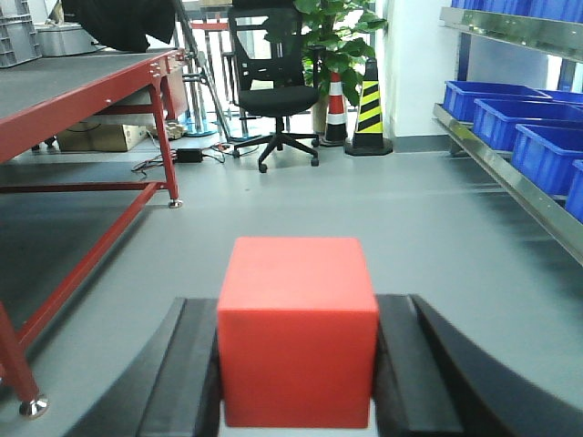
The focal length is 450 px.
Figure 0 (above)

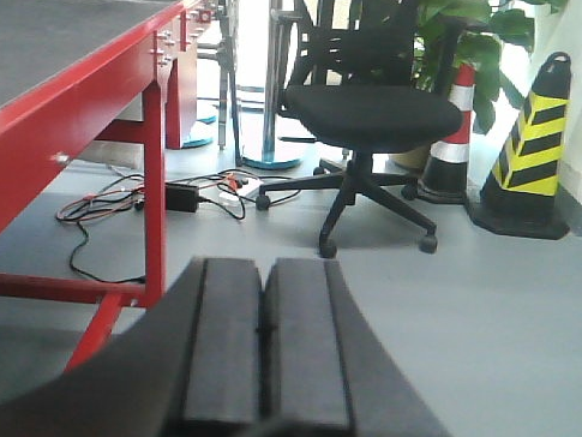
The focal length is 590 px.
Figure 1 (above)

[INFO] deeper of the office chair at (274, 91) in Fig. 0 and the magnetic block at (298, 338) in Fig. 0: the office chair
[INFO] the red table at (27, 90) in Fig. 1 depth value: 0.7 m
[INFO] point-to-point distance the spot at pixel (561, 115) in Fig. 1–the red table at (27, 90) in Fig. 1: 1.8 m
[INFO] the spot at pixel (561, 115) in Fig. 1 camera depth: 2.0 m
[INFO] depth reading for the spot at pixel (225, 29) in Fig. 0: 3.5 m
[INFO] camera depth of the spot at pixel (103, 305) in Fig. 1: 1.4 m
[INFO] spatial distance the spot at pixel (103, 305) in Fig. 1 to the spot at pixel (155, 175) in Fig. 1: 0.3 m
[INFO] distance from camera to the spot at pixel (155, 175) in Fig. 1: 1.3 m
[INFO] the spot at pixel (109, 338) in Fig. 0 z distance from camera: 1.6 m
